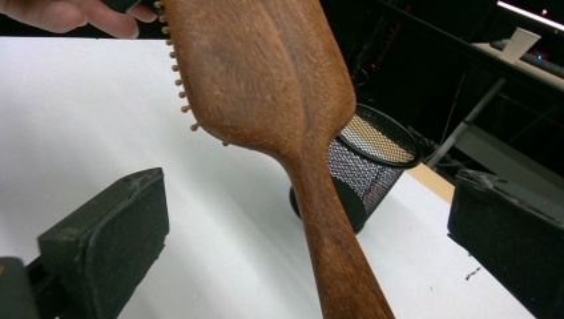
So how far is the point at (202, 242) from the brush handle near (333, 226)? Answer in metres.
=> The point at (202, 242) and the brush handle near (333, 226) sit about 0.145 metres from each other.
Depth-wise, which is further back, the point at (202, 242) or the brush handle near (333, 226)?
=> Given the point at (202, 242) and the brush handle near (333, 226), the farther one from the lens is the point at (202, 242).
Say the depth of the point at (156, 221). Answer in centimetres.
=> From the lens, the point at (156, 221) is about 7.7 centimetres away.
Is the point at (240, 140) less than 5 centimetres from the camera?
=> no
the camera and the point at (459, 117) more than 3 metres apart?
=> no
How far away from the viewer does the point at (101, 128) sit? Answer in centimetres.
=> The point at (101, 128) lies at roughly 28.2 centimetres from the camera.
